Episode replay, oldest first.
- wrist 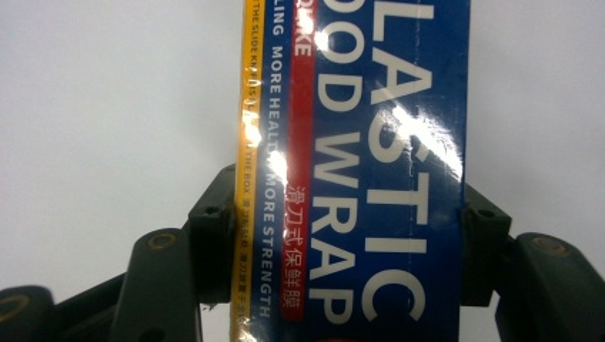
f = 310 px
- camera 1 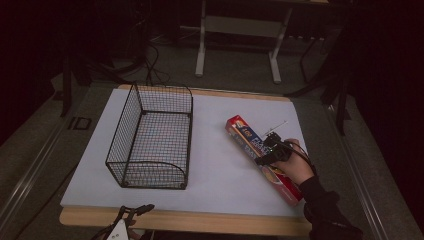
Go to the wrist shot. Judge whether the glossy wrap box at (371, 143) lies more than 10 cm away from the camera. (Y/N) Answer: N
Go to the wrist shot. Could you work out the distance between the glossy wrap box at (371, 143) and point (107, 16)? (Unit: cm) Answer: 17.0 cm
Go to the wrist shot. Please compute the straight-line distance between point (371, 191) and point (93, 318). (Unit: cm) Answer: 5.9 cm
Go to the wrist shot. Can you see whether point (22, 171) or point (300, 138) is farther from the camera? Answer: point (22, 171)
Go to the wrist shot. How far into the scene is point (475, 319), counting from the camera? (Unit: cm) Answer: 13.9 cm
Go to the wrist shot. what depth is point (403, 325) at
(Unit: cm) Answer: 6.3 cm
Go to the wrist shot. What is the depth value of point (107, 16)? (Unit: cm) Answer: 16.1 cm
